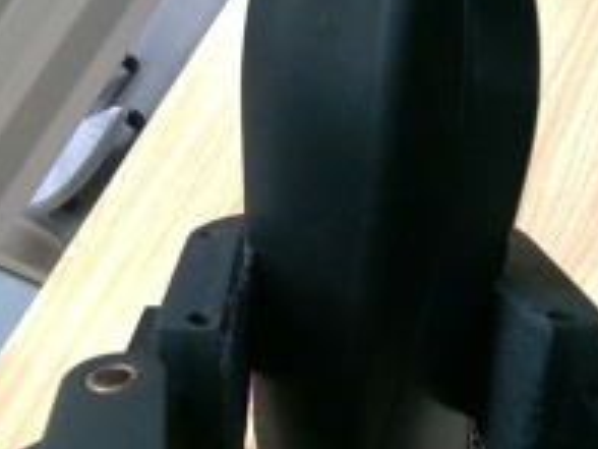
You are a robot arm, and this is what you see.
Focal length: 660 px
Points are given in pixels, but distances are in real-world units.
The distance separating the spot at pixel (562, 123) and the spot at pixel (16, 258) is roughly 1405 mm.
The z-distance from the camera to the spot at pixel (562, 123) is 286 mm.
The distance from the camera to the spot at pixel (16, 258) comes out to 1470 mm.
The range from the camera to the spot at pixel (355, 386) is 81 mm.
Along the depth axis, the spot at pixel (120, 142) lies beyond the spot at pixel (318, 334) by 1877 mm.
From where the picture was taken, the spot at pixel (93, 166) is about 1924 mm away.
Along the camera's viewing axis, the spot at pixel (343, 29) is 73 mm out.
